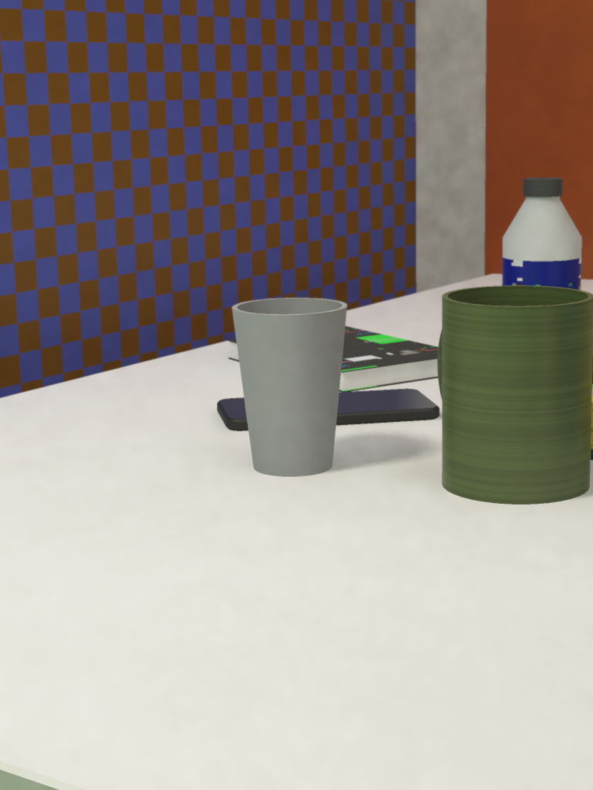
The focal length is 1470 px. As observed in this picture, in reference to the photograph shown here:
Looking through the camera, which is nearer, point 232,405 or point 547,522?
point 547,522

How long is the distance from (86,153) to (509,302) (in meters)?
0.576

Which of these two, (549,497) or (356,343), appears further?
(356,343)

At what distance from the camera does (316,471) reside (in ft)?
2.824

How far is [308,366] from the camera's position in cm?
83.8

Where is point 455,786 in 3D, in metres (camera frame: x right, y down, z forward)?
(0.052, 0.127, 0.478)

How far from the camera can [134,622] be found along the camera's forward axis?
63.0 centimetres

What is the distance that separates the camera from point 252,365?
845 millimetres

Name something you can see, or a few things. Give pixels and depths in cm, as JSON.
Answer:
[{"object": "cup", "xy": [291, 381], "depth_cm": 83.9}]

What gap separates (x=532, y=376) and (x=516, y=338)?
23 mm

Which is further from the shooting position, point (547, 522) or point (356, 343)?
point (356, 343)

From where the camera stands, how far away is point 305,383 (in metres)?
0.840

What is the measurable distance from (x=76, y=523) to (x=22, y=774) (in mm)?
286

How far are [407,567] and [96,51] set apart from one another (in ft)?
2.487

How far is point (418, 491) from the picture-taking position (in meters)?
0.822

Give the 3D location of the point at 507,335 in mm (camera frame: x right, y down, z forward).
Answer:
(111, -31, 774)

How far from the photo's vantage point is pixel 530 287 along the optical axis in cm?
84.5

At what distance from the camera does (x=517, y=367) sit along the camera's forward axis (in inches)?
30.57
